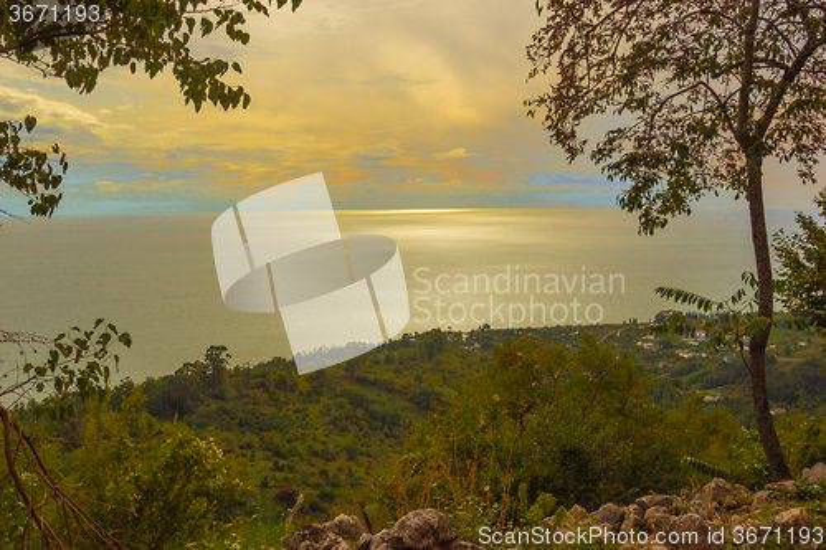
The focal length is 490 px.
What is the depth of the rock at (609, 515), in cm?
381.9
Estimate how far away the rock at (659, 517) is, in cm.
347.5
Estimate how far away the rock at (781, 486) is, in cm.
415.2
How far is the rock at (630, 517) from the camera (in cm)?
355.7
